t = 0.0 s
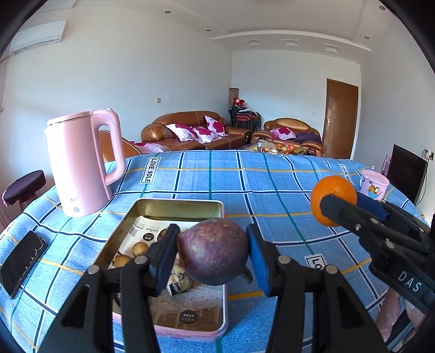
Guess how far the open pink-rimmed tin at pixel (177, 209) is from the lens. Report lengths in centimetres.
27.7 cm.
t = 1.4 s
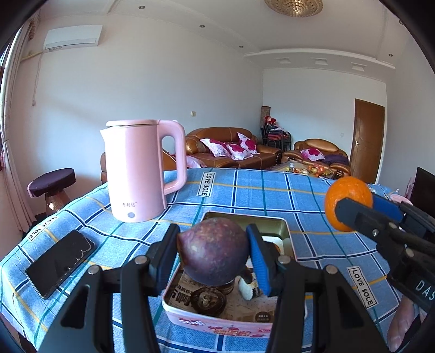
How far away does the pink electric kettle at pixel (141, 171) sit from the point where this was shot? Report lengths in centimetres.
31.1 cm.
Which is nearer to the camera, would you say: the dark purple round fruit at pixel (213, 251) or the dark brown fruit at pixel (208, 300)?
The dark purple round fruit.
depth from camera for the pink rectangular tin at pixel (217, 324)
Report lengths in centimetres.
11.7 cm.
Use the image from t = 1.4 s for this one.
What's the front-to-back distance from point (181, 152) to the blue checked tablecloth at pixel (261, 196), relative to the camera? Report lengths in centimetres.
6.9 cm.
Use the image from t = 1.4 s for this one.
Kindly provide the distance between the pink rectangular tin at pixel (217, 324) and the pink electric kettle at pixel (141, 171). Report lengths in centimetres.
29.2 cm.
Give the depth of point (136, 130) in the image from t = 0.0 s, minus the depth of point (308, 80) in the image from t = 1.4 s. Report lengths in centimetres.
-85.6 cm.
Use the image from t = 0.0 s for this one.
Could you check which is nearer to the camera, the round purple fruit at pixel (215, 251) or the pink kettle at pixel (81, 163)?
The round purple fruit.
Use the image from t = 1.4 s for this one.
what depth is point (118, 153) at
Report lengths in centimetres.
28.2 cm.
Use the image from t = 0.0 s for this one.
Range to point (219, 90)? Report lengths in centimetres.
366.6 cm.
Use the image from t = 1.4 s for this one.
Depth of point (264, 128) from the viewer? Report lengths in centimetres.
383.6 cm.
